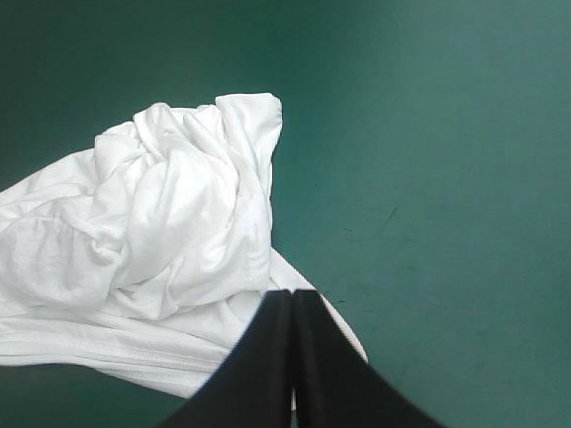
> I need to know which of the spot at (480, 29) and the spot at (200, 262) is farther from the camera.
the spot at (480, 29)
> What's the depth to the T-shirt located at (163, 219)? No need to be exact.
approximately 342 mm
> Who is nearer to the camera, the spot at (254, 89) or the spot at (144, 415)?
the spot at (144, 415)
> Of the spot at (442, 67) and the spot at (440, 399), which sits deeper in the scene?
the spot at (442, 67)
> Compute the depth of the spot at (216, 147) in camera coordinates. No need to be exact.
approximately 386 mm
